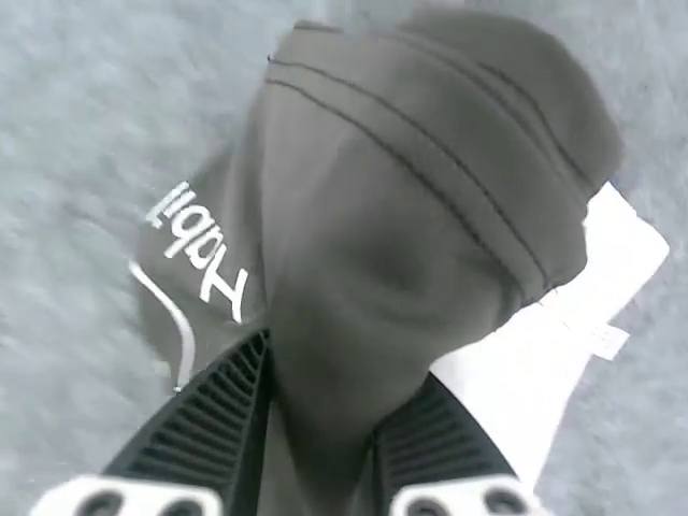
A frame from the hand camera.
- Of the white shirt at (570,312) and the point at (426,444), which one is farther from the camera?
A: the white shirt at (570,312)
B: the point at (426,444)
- A
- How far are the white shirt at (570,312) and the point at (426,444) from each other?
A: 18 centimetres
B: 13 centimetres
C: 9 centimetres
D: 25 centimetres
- B
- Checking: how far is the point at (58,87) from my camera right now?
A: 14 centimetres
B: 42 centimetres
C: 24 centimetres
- C
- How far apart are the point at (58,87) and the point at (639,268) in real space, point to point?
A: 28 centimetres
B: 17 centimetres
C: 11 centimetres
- A
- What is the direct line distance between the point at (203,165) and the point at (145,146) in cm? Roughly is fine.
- 3 centimetres
